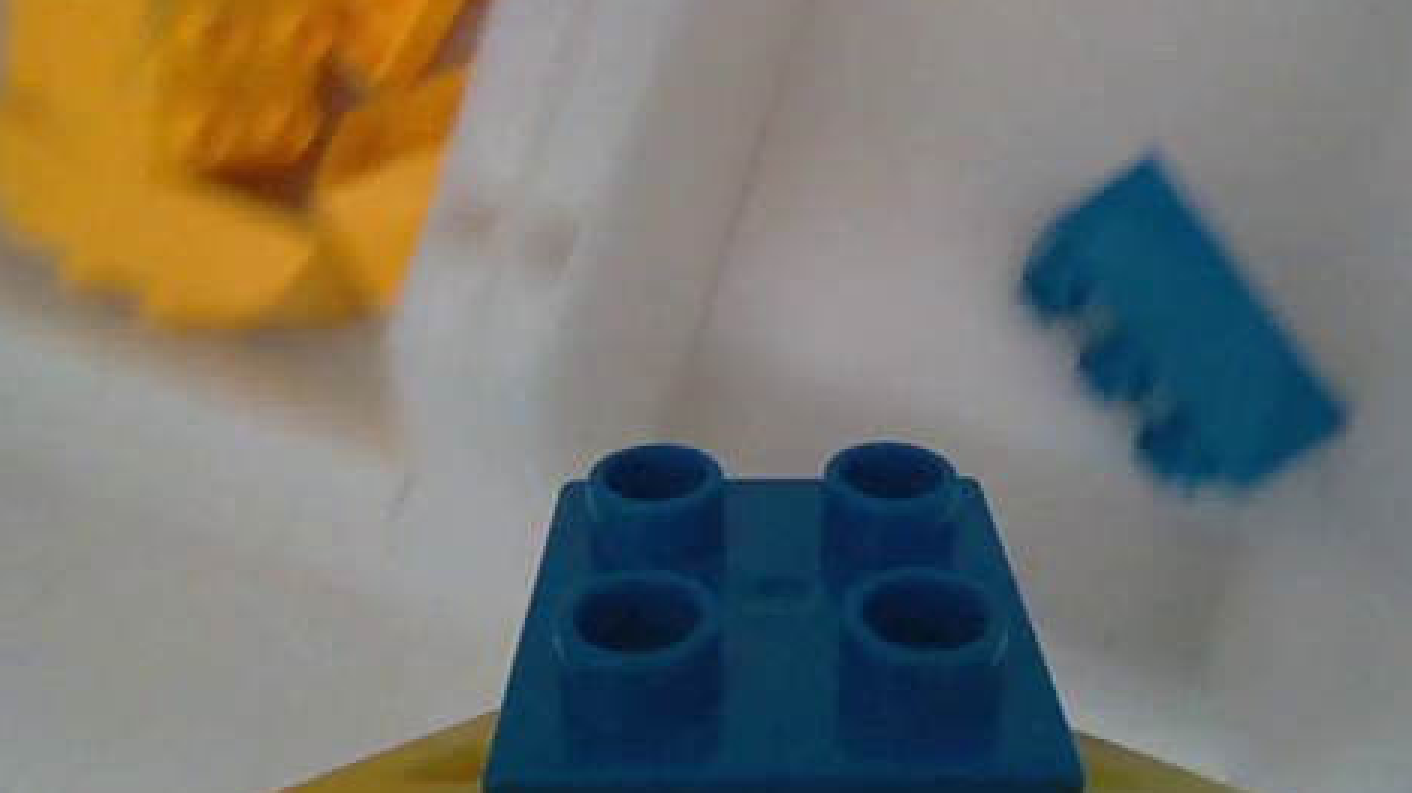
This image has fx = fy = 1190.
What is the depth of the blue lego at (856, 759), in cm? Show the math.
Real size ~ 3.1 cm
Edges: (490, 759), (1078, 759)
Size in pixels = 1078 - 490 = 588 px
Distance = focal length * real size / size in pixels = 1190 * 3.1 / 588 = 6.3 cm
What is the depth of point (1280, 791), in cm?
15.0
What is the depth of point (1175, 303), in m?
0.168
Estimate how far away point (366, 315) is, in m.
0.207
